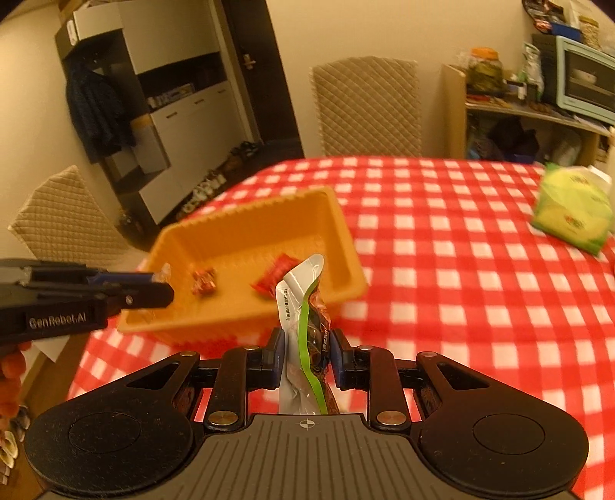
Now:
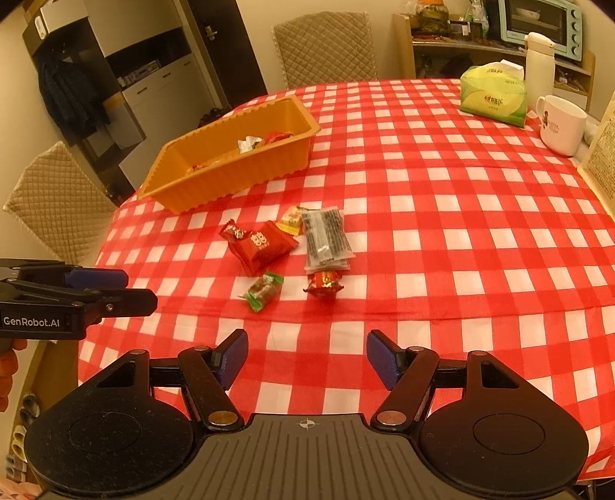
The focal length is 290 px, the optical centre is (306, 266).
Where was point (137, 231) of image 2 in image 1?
[124, 343]
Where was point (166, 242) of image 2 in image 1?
hidden
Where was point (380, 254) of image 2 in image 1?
hidden
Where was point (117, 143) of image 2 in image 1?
[141, 166]
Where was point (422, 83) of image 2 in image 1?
[482, 170]
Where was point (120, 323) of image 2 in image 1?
hidden
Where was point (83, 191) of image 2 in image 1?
[94, 223]
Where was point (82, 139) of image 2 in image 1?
[105, 157]
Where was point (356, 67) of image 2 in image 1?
[399, 125]
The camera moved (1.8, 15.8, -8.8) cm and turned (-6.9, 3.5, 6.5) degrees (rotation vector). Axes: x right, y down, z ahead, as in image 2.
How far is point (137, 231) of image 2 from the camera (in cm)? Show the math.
Match in image 1: (124, 343)
Lens distortion: too large to triangulate
Estimated depth ≈ 42.9 cm
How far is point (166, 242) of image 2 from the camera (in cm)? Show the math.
Match in image 1: hidden, so can't triangulate
Estimated depth ≈ 38.4 cm
